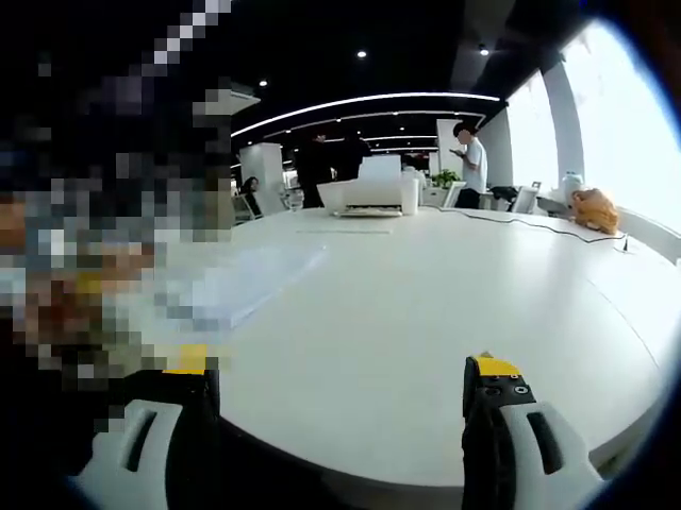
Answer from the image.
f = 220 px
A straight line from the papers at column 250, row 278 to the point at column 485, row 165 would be 296 cm long.
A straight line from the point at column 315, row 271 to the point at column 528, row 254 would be 46 cm long.
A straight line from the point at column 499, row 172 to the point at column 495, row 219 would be 458 cm long.
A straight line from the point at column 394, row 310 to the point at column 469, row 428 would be 19 cm long.
